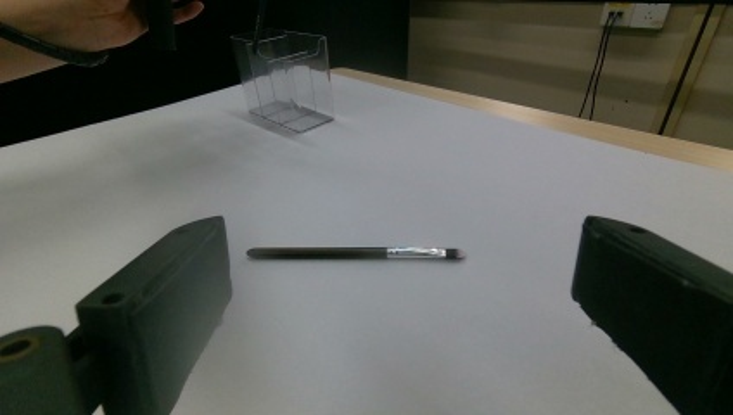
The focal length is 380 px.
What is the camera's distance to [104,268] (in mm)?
276

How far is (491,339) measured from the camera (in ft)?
0.67

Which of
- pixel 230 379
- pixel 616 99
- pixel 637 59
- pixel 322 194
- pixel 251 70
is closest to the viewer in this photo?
pixel 230 379

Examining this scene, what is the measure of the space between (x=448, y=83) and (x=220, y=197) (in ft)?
5.01

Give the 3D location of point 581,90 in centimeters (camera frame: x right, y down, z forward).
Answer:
(78.4, -42.2, 135.7)

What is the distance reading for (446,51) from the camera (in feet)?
5.31

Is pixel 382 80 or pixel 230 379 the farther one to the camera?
pixel 382 80

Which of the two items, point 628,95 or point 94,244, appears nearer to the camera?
point 94,244

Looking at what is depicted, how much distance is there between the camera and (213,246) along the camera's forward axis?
0.08 m

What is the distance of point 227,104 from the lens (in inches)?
22.44

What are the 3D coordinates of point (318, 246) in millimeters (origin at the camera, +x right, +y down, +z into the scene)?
(-35, 29, 280)

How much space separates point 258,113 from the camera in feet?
1.65

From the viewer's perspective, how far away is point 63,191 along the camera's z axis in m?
0.38

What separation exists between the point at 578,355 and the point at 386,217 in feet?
0.53

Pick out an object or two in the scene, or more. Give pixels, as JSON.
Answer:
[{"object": "clear holder", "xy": [284, 78]}]

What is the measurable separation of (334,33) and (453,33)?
2.162 ft

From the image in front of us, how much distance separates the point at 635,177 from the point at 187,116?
1.779 feet

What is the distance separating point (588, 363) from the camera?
18.7 centimetres
